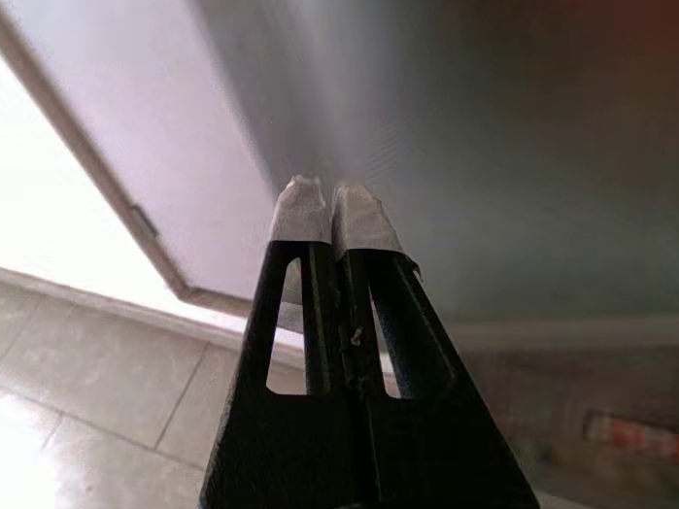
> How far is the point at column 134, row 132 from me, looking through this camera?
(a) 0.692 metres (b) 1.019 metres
b
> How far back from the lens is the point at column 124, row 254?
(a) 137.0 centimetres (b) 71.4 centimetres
a
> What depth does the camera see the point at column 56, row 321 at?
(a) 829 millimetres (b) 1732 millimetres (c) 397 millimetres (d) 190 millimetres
b
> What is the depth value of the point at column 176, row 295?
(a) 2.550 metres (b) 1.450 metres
b
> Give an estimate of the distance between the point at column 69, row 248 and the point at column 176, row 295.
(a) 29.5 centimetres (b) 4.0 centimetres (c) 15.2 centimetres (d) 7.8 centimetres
a
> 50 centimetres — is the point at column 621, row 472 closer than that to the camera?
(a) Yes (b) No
b
